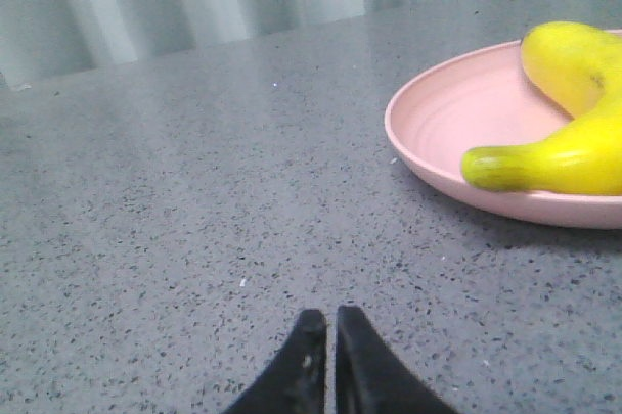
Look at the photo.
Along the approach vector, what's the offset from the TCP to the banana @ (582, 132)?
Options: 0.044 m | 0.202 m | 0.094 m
0.094 m
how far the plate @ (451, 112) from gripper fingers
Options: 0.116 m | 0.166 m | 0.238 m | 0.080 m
0.238 m
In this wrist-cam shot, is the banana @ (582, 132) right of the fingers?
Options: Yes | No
Yes
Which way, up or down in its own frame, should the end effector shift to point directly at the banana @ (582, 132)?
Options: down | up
up
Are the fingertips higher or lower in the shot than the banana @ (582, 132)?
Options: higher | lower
lower
